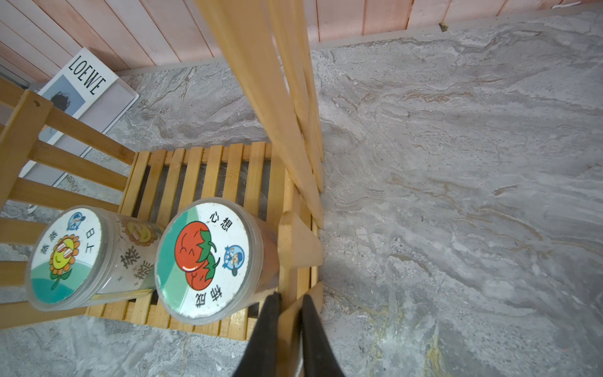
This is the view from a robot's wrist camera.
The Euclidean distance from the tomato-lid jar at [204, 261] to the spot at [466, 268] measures 24.2 cm.
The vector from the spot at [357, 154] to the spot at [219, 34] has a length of 24.3 cm.
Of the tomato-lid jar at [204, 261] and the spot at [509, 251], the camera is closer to the tomato-lid jar at [204, 261].
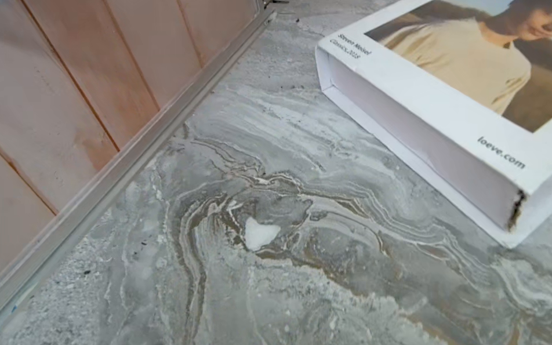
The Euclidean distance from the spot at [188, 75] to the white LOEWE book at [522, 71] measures 31.4 cm.
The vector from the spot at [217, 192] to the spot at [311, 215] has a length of 6.4 cm.
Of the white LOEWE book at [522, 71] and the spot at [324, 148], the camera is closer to the white LOEWE book at [522, 71].
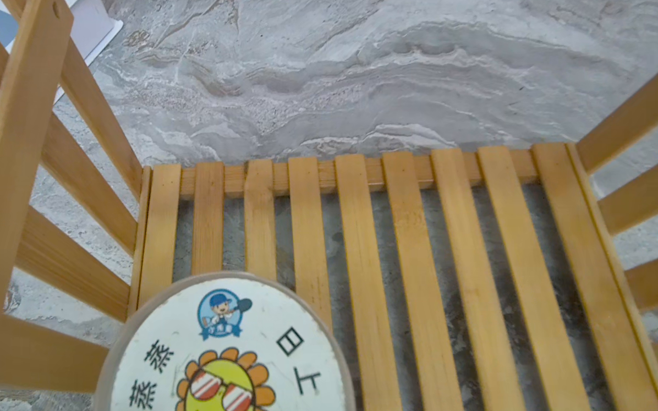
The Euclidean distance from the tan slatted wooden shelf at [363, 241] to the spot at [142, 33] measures 25.7 cm.
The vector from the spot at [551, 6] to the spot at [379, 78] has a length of 15.6 cm.
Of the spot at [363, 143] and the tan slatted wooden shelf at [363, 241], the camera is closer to the tan slatted wooden shelf at [363, 241].
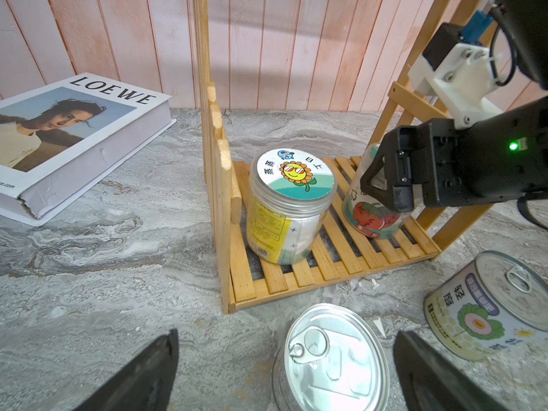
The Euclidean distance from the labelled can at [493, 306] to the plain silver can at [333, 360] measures 15.0 cm.
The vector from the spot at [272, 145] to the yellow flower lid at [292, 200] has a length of 27.4 cm.
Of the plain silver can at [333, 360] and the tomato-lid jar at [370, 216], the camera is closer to the plain silver can.
